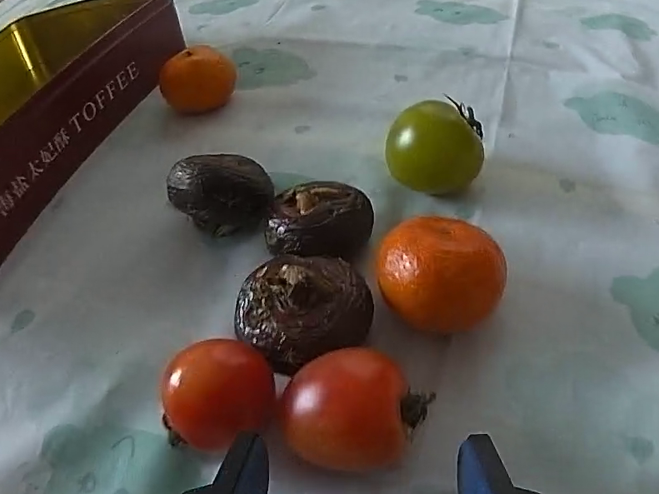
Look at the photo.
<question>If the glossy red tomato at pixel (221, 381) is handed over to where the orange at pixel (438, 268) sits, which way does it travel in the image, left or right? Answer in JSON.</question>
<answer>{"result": "right"}</answer>
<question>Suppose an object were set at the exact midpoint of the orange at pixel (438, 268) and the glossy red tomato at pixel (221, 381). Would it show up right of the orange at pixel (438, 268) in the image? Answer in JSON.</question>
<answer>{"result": "no"}</answer>
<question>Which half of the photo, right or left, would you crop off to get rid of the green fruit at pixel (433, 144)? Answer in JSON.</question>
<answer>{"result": "right"}</answer>
